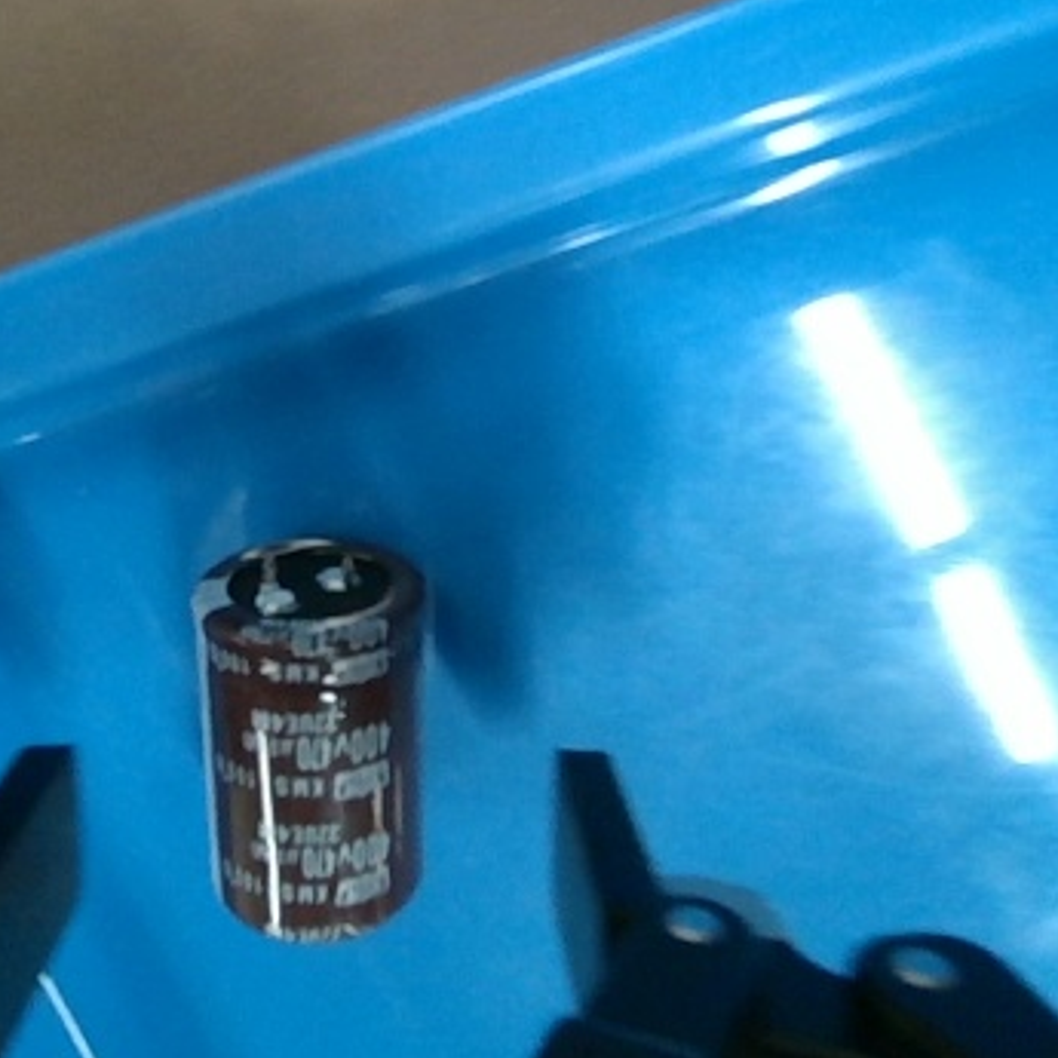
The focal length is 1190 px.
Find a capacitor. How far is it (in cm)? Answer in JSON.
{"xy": [308, 743], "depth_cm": 14.4}
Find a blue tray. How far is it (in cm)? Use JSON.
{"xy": [989, 415], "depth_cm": 15.3}
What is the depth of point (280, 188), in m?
0.124
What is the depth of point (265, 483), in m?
0.166
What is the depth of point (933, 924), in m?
0.177
